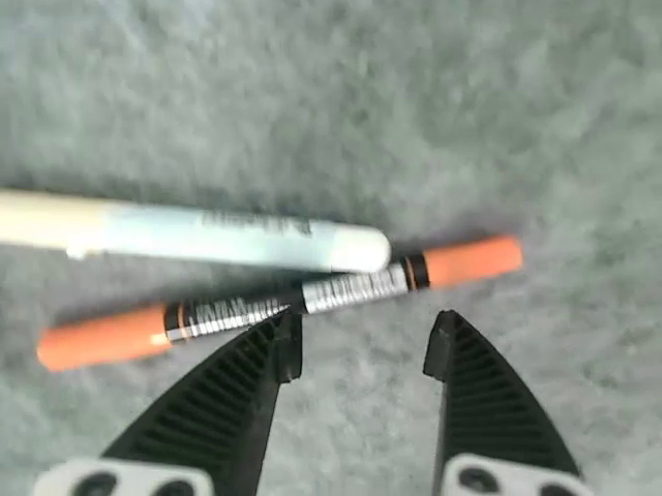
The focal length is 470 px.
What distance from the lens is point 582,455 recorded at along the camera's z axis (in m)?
0.187

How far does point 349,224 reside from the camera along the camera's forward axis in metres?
0.130

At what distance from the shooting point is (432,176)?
12.4 cm

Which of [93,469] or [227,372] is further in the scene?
[227,372]

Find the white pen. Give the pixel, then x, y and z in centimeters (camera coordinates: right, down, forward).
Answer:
(206, 233), at (-3.5, -0.4, 12.2)

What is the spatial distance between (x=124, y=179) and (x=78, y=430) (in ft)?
0.346

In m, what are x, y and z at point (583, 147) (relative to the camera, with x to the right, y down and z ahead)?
(0.063, -0.026, 0.121)

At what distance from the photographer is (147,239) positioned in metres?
0.121

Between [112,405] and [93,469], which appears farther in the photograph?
[112,405]

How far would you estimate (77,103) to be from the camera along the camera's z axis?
0.112 metres

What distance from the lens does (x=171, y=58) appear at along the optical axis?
10.8 cm

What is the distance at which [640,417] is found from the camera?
176mm

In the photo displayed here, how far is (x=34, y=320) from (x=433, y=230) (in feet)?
0.410

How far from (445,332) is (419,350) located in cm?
4.1

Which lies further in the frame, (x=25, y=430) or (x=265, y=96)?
(x=25, y=430)

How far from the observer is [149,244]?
0.121 metres

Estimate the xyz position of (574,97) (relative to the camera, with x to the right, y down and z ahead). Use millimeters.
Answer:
(57, -37, 114)

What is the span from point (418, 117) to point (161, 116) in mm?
63

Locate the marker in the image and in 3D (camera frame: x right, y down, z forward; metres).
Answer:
(280,300), at (-0.017, 0.015, 0.135)
